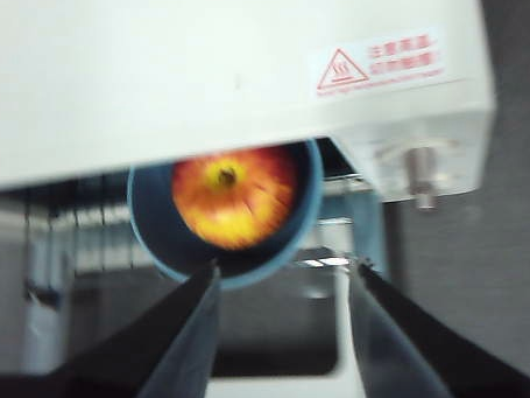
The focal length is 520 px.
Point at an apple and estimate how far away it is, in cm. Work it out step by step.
Location: (234, 196)
Edges: (178, 209), (295, 190)
Span in the image = sqrt((295 - 178)^2 + (209 - 190)^2) = 119 px
Physical span: about 6.6 cm
Distance from the camera = focal length * physical span / span in the image = 520 * 6.6 / 119 = 28.8 cm
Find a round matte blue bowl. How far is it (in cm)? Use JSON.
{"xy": [179, 252], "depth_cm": 30.7}
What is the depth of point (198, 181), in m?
0.287
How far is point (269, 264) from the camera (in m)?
0.279
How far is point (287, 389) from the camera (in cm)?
35.5
